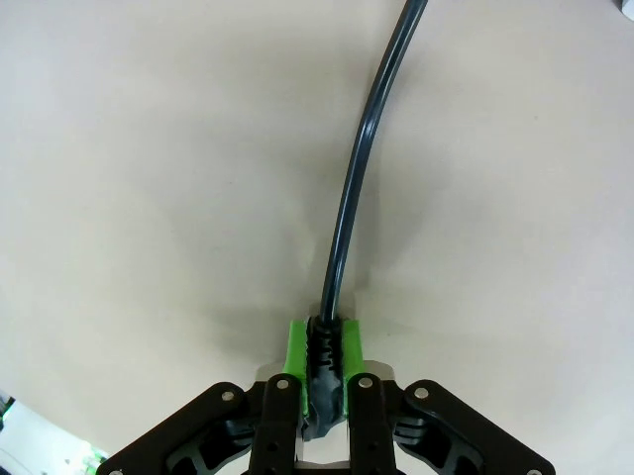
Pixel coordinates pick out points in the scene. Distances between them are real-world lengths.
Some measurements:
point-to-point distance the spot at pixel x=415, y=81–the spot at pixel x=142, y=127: 0.11 m
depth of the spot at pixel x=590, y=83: 0.11 m
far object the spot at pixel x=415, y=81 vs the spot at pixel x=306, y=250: the spot at pixel x=306, y=250
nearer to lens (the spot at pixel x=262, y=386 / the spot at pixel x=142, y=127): the spot at pixel x=262, y=386
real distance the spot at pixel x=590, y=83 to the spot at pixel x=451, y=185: 0.08 m
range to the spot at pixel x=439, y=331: 0.16 m
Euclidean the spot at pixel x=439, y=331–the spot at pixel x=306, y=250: 0.07 m
